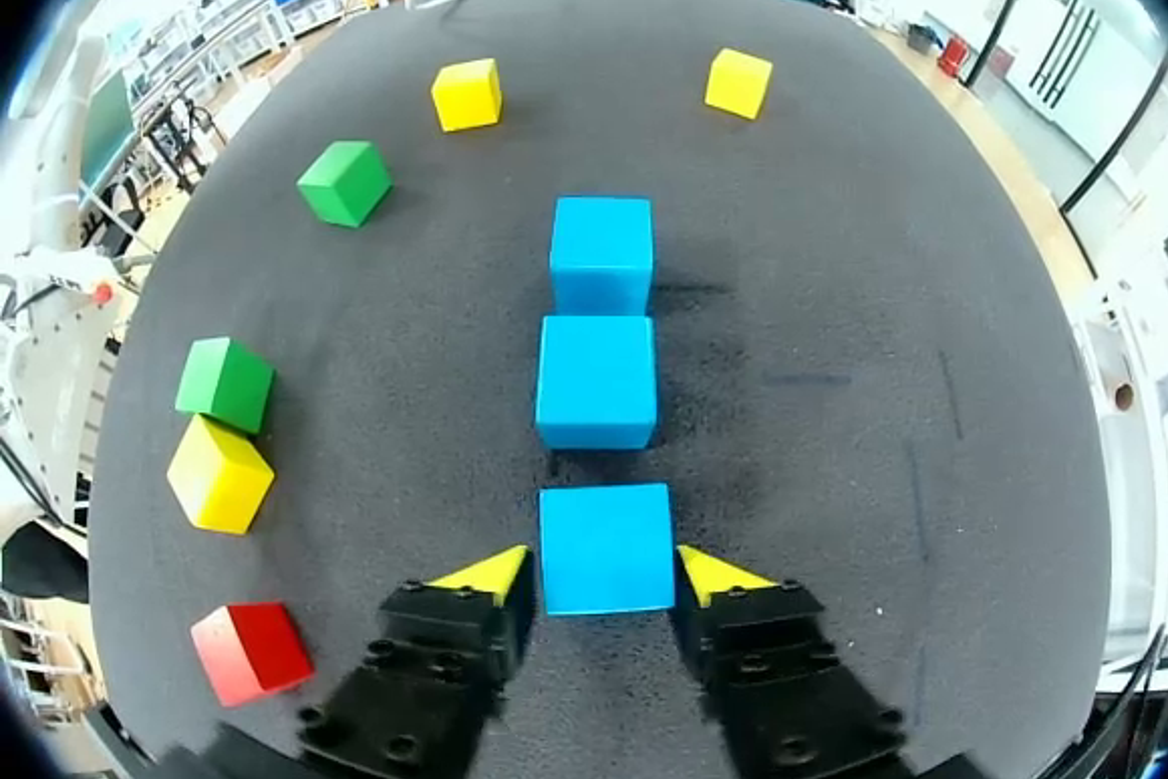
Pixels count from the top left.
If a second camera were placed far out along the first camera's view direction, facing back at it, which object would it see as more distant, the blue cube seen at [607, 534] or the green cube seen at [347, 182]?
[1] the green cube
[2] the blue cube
2
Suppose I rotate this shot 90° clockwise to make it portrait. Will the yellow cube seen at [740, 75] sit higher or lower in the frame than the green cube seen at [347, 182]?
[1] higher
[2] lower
2
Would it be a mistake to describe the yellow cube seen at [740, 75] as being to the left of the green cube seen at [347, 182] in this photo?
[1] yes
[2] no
1
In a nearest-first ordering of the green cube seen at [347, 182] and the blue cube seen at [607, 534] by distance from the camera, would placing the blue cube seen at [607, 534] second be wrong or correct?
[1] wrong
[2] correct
1
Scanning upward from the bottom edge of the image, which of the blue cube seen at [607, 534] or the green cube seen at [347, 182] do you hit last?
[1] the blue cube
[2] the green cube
2
